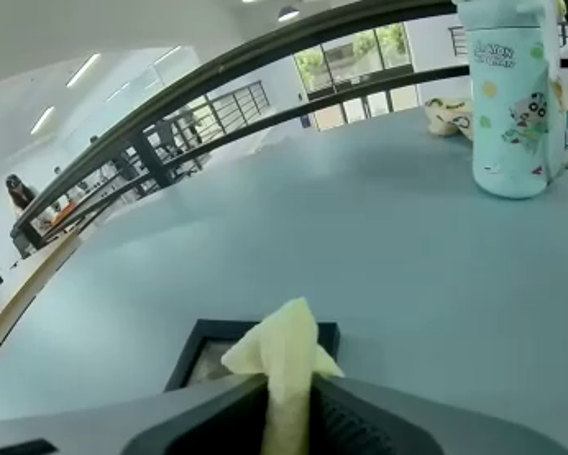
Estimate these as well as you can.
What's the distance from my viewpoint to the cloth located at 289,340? Around 0.094 m.
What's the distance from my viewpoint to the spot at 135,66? Around 3.960 m.
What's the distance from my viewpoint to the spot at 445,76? Around 0.573 m.
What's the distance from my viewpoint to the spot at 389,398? Around 0.066 m.
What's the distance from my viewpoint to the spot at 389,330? Around 0.132 m.
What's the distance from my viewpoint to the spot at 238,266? Around 0.238 m.
